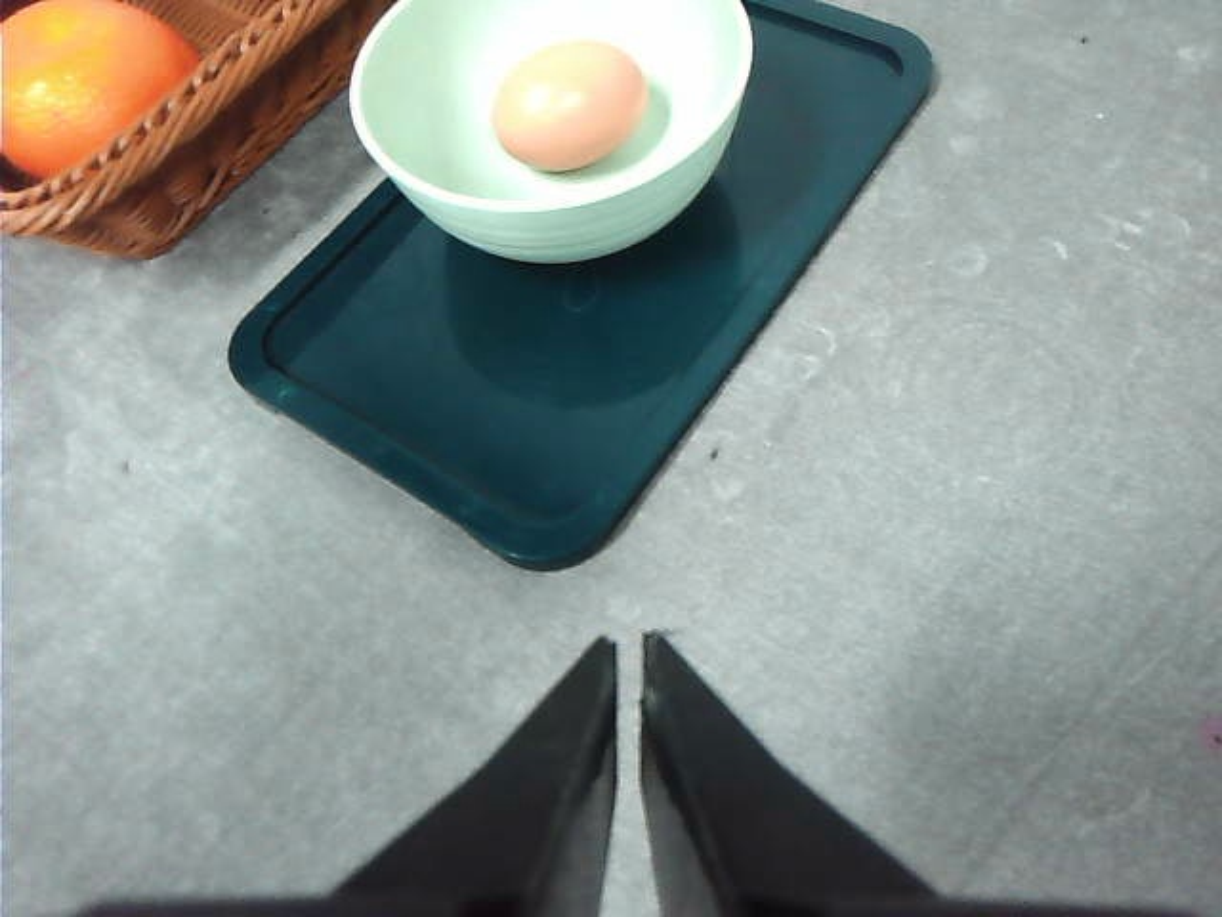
Report the point-to-point distance between the tray located at (516, 392) and the egg located at (569, 104). Round it. Use a full sentence.
In the real scene, the tray located at (516, 392) and the egg located at (569, 104) are separated by 10 cm, point to point.
Before I do anything, I need to know how wide the egg located at (569, 104) is. Round it. Use a full sentence.
The physical width of the egg located at (569, 104) comes out to 6 cm.
